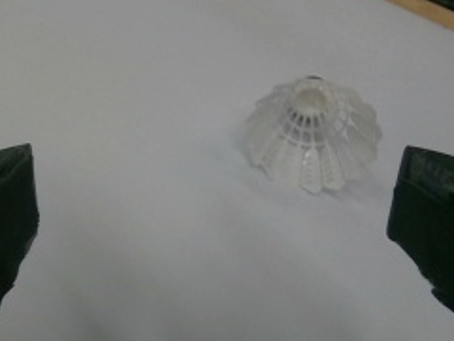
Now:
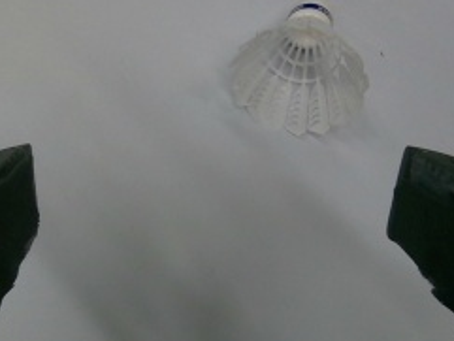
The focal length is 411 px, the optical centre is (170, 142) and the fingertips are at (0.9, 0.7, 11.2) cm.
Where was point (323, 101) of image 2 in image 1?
[335, 161]
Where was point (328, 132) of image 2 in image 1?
[344, 189]
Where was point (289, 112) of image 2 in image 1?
[302, 172]
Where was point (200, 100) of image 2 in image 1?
[215, 162]
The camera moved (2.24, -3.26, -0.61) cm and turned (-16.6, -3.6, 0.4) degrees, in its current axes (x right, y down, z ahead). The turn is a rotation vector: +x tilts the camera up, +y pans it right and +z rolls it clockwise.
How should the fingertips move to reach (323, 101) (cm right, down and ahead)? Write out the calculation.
In image 1: (335, 161)
Lens distortion: small
With the camera's turn undone = (335, 161) rotated by (16.6, 3.6, -0.4) degrees = (371, 37)
Parallax in y = 37 − 101 = -64 px
Pixels from centre = 37 − 142 = -105 px
Depth = (focal length × move down − pixels from centre × move ahead) ÷ parallax = (411 × (-3.26) − (-105) × (-0.61)) ÷ (-64) = (-1339.86 − 64.05) ÷ (-64) = -1403.91 ÷ (-64) = 21.9 cm
Right of the camera = (x − centre x) × depth ÷ focal length = (323 − 170) × 21.9 ÷ 411 = 8.2 cm
Down from the camera = (y − centre y) × depth ÷ focal length = (101 − 142) × 21.9 ÷ 411 = -2.2 cm
Offset = (right, down, depth) − fingertips = (8.2, -2.2, 21.9) − (0.9, 0.7, 11.2) = (7.3, -2.9, 10.7) cm
Between the fingers? no
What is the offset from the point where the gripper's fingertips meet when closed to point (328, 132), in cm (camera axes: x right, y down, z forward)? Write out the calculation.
In image 1: (344, 189)
Lens distortion: small
With the camera's turn undone = (344, 189) rotated by (16.6, 3.6, -0.4) degrees = (377, 67)
Parallax in y = 67 − 132 = -65 px
Pixels from centre = 67 − 142 = -75 px
Depth = (focal length × move down − pixels from centre × move ahead) ÷ parallax = (411 × (-3.26) − (-75) × (-0.61)) ÷ (-65) = (-1339.86 − 45.75) ÷ (-65) = -1385.61 ÷ (-65) = 21.3 cm
Right of the camera = (x − centre x) × depth ÷ focal length = (328 − 170) × 21.3 ÷ 411 = 8.2 cm
Down from the camera = (y − centre y) × depth ÷ focal length = (132 − 142) × 21.3 ÷ 411 = -0.5 cm
Offset = (right, down, depth) − fingertips = (8.2, -0.5, 21.3) − (0.9, 0.7, 11.2) = (7.3, -1.2, 10.1) cm
Between the fingers? no
